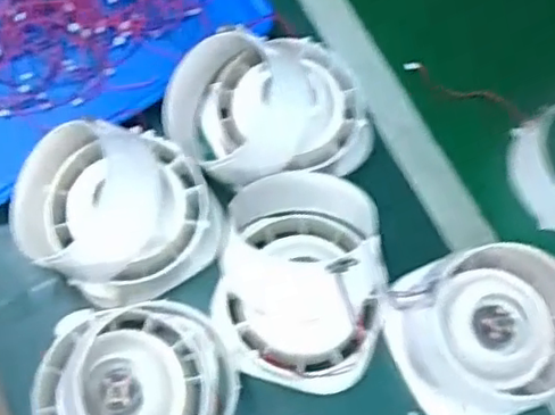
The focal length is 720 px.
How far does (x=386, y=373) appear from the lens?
593 millimetres

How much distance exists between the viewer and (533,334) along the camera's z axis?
559 mm

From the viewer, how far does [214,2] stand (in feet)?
2.313

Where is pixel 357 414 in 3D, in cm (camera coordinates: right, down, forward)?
(6.6, 17.0, 59.6)

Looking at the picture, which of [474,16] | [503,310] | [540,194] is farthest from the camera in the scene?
[474,16]

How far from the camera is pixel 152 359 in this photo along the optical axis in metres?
0.544

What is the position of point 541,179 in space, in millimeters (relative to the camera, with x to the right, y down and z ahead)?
(241, -26, 659)

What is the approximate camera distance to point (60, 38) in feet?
2.220

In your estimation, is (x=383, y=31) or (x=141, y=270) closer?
(x=141, y=270)

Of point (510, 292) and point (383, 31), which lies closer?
point (510, 292)

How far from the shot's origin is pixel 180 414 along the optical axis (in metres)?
0.540

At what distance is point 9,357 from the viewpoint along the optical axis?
2.014ft

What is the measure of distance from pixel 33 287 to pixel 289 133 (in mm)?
258

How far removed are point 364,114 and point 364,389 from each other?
0.771 feet

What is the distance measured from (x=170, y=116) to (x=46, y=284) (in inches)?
7.26

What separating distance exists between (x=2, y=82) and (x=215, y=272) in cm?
27.2

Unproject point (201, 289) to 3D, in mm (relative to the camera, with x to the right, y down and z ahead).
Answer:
(-65, 70, 612)

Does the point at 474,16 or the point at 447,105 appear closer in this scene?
the point at 447,105

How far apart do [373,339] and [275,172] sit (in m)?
0.157

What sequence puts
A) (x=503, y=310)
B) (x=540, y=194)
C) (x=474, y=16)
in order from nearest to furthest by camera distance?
(x=503, y=310) → (x=540, y=194) → (x=474, y=16)

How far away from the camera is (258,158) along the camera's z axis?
0.586 m

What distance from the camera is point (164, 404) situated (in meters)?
0.540

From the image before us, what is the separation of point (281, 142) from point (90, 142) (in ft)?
0.522
